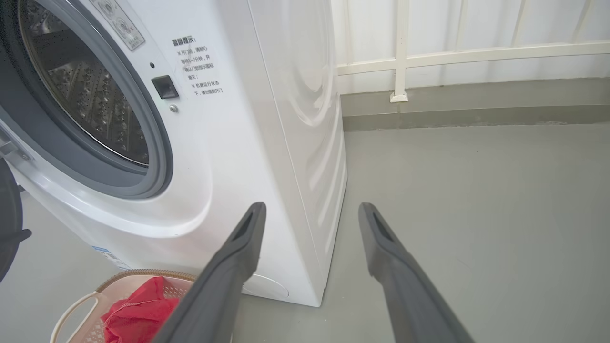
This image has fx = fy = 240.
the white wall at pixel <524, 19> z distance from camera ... 699 millimeters.
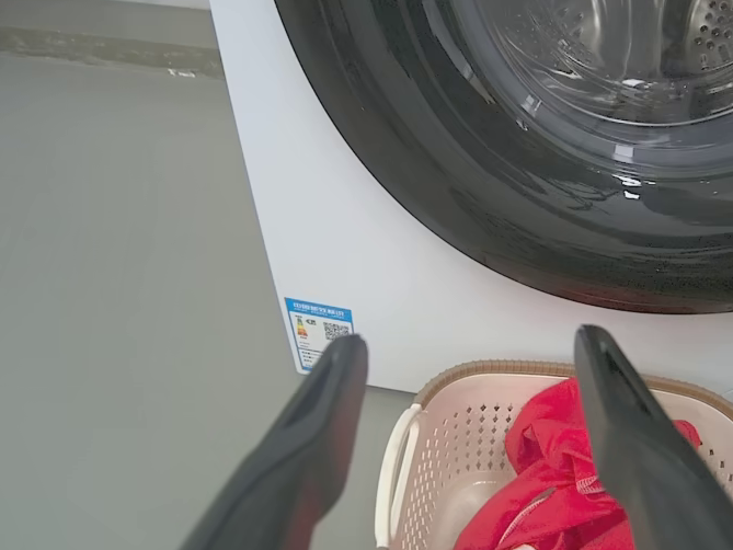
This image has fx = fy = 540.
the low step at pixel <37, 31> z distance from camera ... 1181 millimeters.
